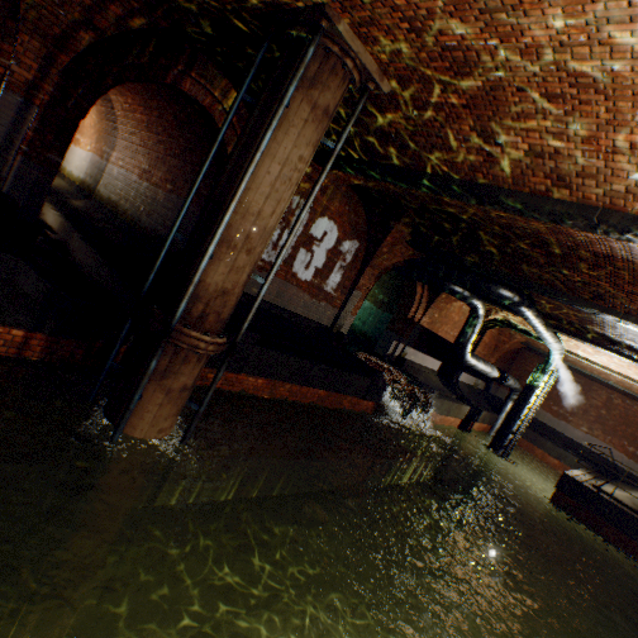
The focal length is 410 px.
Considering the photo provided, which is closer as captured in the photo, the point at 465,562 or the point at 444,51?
the point at 444,51

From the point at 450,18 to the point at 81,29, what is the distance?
18.8ft

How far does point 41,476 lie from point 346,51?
846 cm

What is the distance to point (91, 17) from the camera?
20.3ft

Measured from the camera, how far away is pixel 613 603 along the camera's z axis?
13.5 m

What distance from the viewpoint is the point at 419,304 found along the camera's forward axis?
1710 centimetres

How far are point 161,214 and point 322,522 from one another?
1109 cm

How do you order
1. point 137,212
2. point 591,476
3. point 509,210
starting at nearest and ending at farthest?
1. point 509,210
2. point 137,212
3. point 591,476

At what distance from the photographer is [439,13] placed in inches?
155

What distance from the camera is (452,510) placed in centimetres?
1912

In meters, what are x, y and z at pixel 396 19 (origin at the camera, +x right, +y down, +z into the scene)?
(0.82, -3.18, 4.31)

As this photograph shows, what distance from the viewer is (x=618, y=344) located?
498 inches

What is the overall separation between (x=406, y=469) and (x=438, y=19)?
55.9 feet

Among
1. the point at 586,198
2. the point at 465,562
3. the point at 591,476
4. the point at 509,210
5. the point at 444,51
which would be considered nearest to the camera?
the point at 444,51

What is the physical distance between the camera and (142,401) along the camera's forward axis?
5522 millimetres

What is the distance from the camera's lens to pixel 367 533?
1408 cm

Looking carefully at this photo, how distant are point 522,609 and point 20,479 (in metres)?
16.0

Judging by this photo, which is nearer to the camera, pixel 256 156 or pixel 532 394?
pixel 256 156

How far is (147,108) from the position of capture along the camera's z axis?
44.0 feet

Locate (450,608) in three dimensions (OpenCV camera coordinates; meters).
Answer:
(4.21, 9.33, 13.16)

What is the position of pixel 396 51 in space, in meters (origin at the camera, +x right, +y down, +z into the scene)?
(0.93, -3.20, 4.85)

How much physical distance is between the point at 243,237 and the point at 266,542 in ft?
28.8

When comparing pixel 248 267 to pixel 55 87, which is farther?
pixel 55 87
